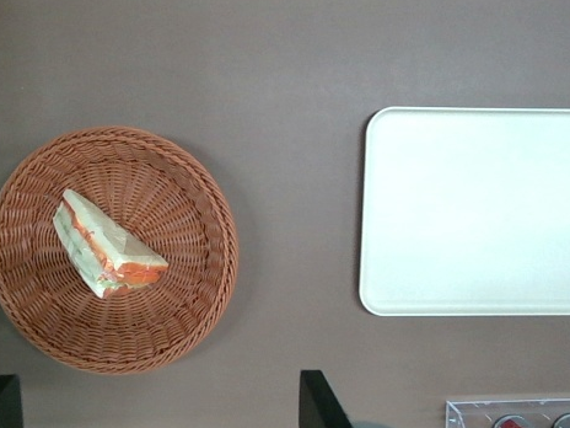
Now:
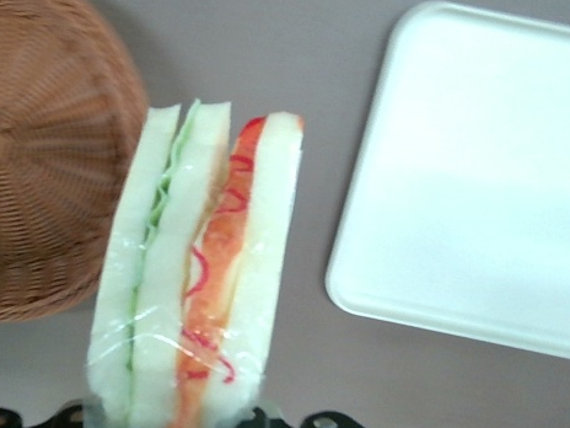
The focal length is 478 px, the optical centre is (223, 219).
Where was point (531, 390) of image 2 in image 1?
[518, 346]
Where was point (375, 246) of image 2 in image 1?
[386, 265]
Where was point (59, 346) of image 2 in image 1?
[175, 388]
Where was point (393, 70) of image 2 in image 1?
[371, 150]
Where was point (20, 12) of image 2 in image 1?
[132, 158]
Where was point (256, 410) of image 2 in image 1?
on the gripper
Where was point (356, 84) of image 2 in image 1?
[350, 163]
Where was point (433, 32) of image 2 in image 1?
[389, 124]
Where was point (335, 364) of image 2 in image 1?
[379, 357]
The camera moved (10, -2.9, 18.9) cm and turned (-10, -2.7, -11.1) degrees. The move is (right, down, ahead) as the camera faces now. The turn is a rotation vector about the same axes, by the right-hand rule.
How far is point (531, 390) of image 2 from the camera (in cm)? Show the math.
Match in image 1: (518, 346)
Lens distortion: small
With the camera's turn undone = (518, 346) rotated by (10, 2.7, 11.1) degrees = (515, 318)
Shift in y = 318 - 390 = -72 px
Pixels from centre = 318 - 219 = 99 px
Depth = (focal length · move down - pixels from centre · move ahead) / shift = (478 · (-2.9) - 99 · 18.9) / (-72) = (-1386.2 - 1871.1) / (-72) = -3257.3 / (-72) = 45.2 cm
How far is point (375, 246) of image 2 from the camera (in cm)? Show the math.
Match in image 1: (386, 265)
Lens distortion: small
With the camera's turn undone = (386, 265) rotated by (10, 2.7, 11.1) degrees = (406, 215)
Shift in x = 406 - 375 = 31 px
Pixels from centre = 406 - 223 = 183 px
Depth = (focal length · move right - pixels from centre · move ahead) / shift = (478 · 10 - 183 · 18.9) / 31 = (4780 - 3458.7) / 31 = 1321.3 / 31 = 42.6 cm
